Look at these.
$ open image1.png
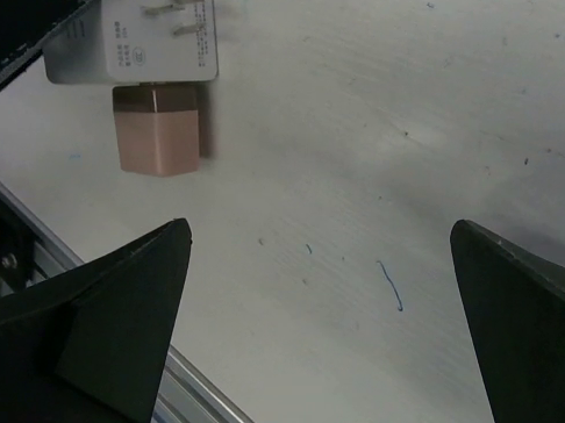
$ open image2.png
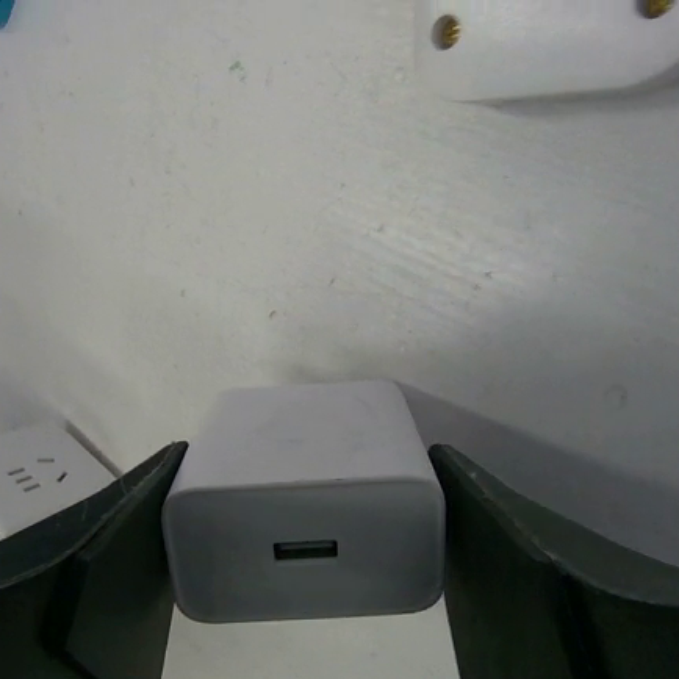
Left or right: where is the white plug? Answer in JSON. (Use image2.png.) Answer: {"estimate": "right"}
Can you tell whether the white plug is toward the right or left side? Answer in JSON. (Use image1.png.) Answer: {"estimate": "left"}
